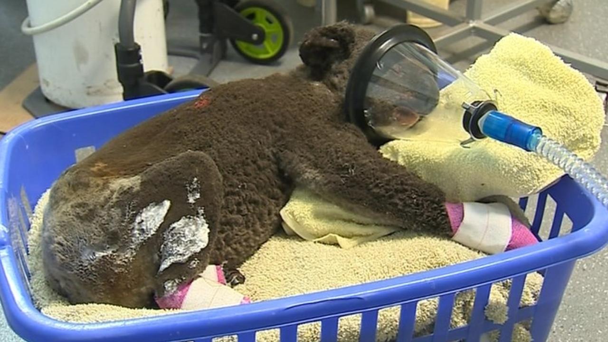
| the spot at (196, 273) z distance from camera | 118 centimeters |
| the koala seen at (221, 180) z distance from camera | 122 centimeters |
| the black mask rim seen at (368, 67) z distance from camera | 124 centimeters |
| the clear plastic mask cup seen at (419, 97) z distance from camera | 128 centimeters |
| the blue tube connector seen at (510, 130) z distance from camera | 117 centimeters |
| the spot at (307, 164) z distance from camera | 126 centimeters |
